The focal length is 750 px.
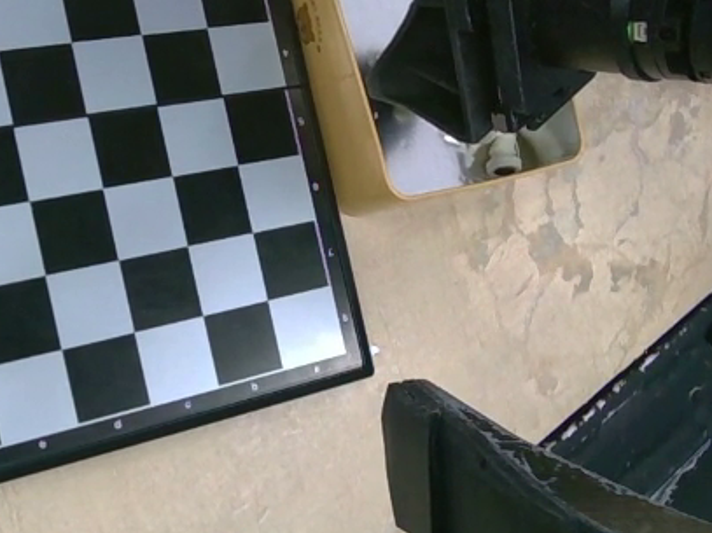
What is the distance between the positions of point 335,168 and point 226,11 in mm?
89

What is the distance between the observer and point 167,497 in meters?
0.328

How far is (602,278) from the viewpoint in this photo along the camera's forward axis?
0.458m

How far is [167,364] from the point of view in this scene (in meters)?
0.316

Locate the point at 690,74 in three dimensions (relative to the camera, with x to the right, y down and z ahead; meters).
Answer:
(0.109, -0.064, 0.274)

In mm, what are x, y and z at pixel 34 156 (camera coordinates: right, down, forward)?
(-134, -46, 296)

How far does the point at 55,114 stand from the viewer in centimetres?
30.1

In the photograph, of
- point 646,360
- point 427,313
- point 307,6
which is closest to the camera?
point 307,6

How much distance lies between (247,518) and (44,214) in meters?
0.167

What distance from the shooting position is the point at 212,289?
1.079 feet

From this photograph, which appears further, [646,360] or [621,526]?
[646,360]

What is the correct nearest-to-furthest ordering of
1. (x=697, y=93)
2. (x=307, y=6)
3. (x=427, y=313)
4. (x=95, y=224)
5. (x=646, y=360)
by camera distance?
1. (x=95, y=224)
2. (x=307, y=6)
3. (x=427, y=313)
4. (x=646, y=360)
5. (x=697, y=93)

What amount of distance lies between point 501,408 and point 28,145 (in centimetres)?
27.4

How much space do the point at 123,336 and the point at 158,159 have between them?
7.9 centimetres

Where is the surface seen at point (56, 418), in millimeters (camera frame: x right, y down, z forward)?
(-123, 63, 292)

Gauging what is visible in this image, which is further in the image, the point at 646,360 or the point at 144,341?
the point at 646,360

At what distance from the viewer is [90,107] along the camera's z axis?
30.9 centimetres

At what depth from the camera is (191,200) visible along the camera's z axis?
0.327m

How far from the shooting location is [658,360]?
0.467 metres

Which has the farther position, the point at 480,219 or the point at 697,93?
the point at 697,93

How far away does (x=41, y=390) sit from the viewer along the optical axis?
29.0 cm

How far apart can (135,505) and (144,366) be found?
6.5 centimetres

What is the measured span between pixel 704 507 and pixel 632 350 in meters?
0.098
